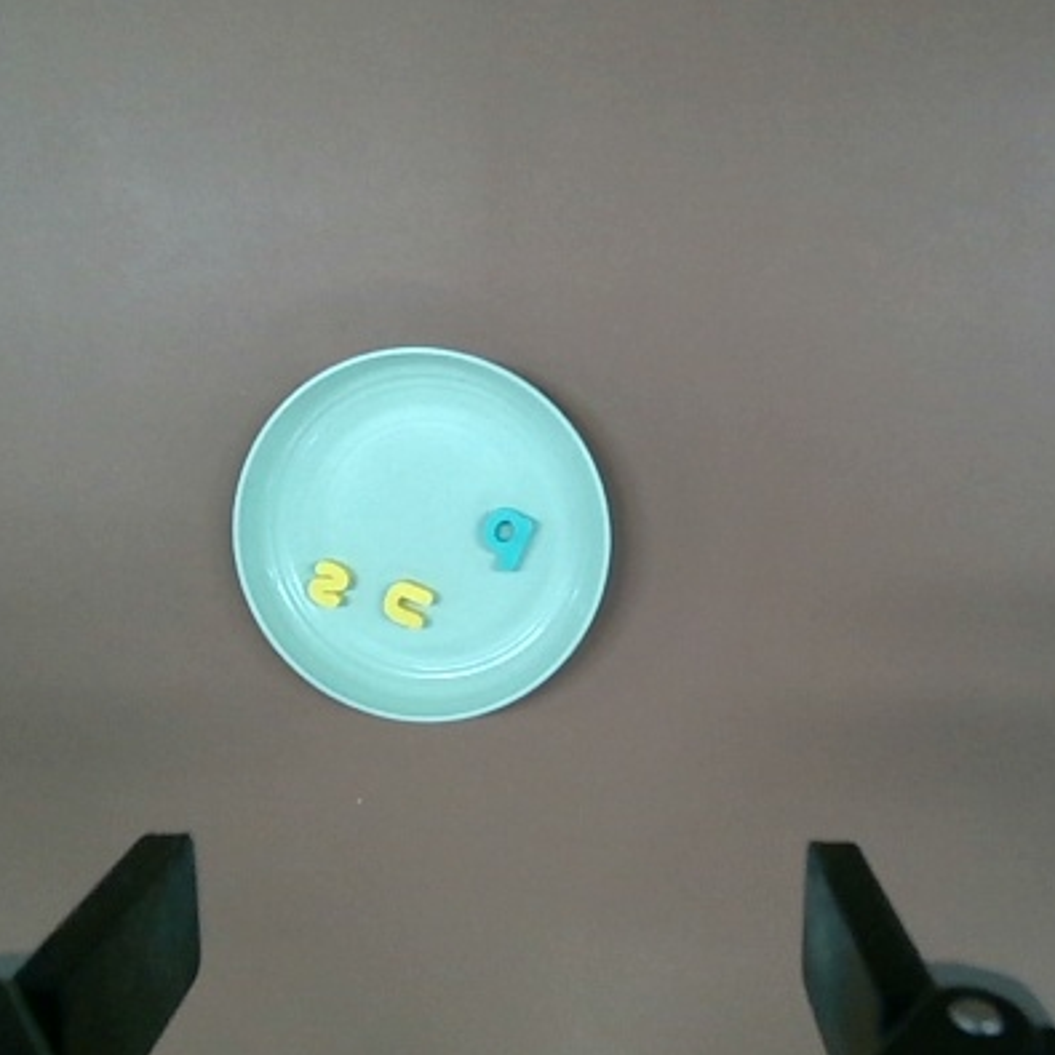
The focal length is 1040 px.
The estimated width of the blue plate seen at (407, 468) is 19.9 centimetres.
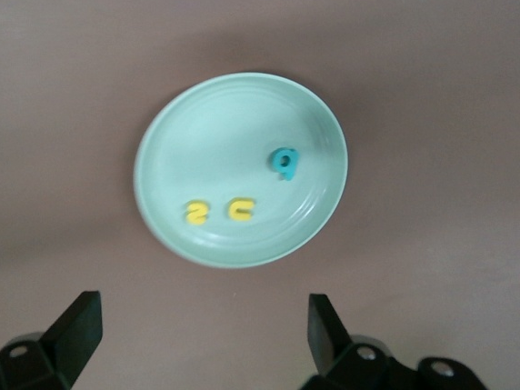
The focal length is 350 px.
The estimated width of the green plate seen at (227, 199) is 19.9 centimetres.
